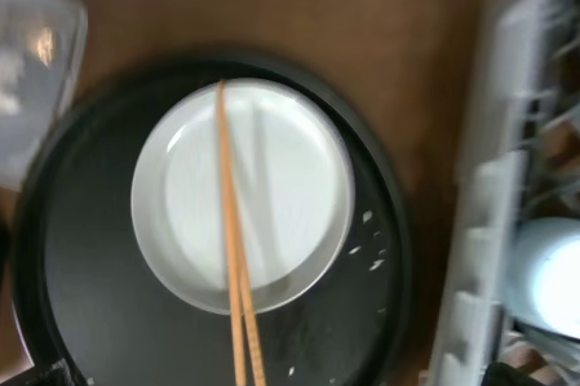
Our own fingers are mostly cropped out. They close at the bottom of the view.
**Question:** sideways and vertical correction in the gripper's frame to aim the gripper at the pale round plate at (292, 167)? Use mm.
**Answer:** right 17 mm; down 26 mm

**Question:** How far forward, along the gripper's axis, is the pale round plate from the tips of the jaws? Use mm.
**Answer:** 263 mm

